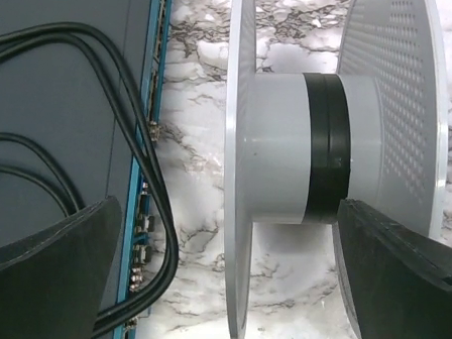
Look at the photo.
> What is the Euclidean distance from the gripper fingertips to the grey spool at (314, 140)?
0.054 m.
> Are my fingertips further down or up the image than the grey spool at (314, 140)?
Down.
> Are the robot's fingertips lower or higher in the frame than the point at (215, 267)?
Higher.
